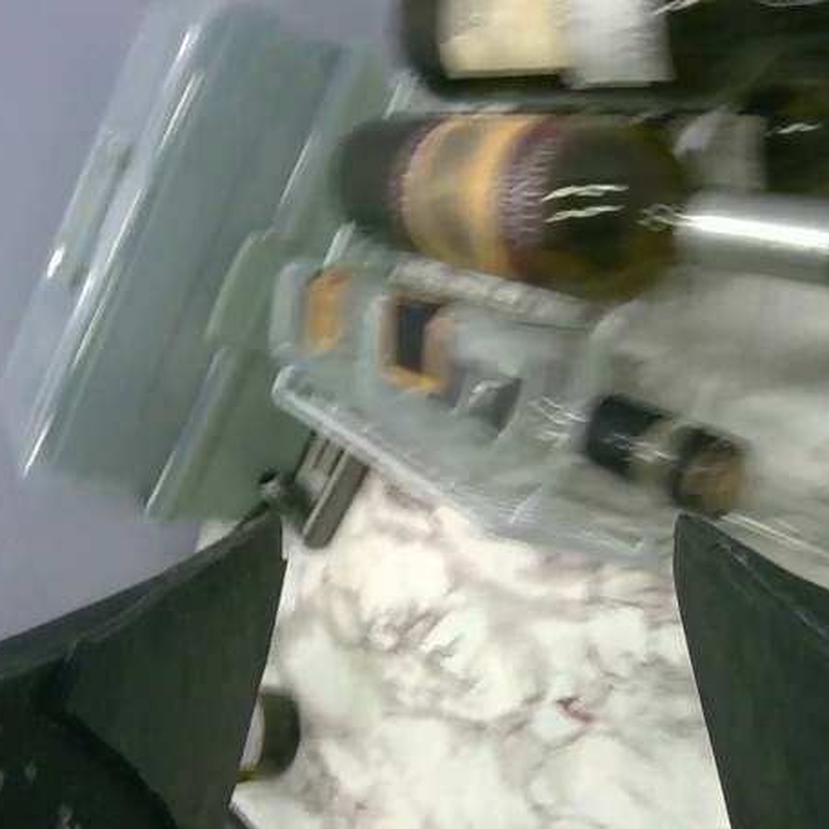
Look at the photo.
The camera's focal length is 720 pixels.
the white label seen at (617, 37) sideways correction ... Right by 5.2 centimeters
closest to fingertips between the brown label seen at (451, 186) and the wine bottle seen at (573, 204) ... The wine bottle
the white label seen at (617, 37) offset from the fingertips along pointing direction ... 22.3 centimeters
